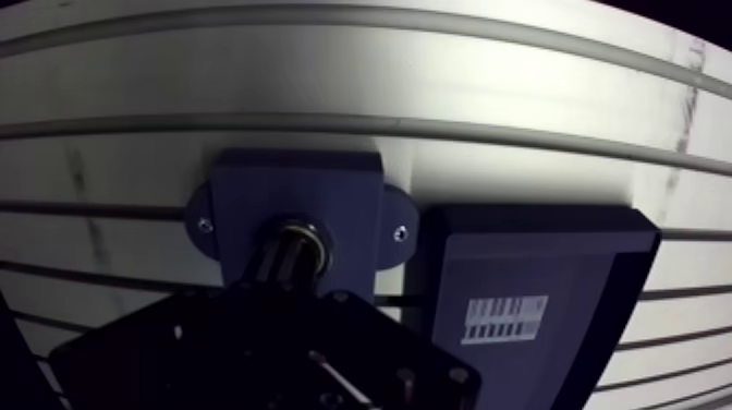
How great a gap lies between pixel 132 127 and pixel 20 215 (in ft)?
0.38

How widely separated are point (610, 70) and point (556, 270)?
0.12m

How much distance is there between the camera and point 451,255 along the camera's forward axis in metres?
0.18

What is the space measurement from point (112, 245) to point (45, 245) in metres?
0.06

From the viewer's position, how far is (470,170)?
19.8 cm

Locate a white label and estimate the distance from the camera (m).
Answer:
(503, 318), 0.234 m

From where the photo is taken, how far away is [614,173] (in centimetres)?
19.8

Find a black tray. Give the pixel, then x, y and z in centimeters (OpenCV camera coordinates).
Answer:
[524,273], at (9.1, 3.2, 21.9)

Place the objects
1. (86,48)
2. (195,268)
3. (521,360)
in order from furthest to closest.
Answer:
(521,360)
(195,268)
(86,48)

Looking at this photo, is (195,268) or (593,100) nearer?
(593,100)

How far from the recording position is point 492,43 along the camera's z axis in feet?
0.56

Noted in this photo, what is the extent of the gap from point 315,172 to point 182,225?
89 mm

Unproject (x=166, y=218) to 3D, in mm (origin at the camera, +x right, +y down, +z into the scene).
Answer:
(-106, 1, 210)

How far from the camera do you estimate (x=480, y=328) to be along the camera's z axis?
0.24m

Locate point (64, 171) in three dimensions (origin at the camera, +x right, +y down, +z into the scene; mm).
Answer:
(-169, -25, 193)

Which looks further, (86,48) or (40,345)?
(40,345)

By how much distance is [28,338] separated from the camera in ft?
0.85

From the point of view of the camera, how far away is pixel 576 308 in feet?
0.77

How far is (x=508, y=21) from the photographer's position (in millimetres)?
165
